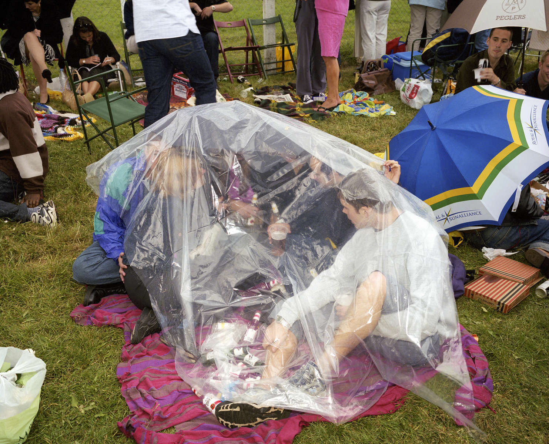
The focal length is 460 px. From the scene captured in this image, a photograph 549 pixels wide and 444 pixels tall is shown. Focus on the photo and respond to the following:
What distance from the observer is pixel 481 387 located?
2.14m

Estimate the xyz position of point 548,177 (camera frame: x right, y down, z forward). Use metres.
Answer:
(2.14, -0.35, 3.55)

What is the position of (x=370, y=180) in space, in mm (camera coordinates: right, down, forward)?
(473, -205, 2246)

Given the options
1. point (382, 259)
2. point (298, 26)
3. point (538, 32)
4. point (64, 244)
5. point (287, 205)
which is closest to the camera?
point (382, 259)

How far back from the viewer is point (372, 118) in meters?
5.39

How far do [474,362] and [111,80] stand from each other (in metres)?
5.80

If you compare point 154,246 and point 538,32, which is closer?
point 154,246

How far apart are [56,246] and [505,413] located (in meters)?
2.93

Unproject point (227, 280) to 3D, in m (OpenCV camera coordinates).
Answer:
(-0.24, 0.30, 2.35)

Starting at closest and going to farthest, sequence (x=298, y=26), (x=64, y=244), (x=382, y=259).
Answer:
(x=382, y=259) < (x=64, y=244) < (x=298, y=26)

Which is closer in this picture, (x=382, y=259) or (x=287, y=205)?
(x=382, y=259)

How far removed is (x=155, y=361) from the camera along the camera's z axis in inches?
90.9

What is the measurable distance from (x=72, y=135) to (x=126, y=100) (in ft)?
2.70

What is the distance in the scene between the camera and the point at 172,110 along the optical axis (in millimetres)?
5449

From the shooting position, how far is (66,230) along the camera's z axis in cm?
344

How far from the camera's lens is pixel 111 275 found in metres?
2.75

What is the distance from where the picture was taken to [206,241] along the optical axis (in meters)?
2.37

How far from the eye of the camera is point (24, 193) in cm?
371

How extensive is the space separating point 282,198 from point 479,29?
2.73 meters

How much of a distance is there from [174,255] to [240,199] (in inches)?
17.8

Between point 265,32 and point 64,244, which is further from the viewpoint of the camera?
point 265,32

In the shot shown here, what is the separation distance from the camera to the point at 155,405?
6.85 ft

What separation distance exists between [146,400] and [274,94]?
4.77 metres
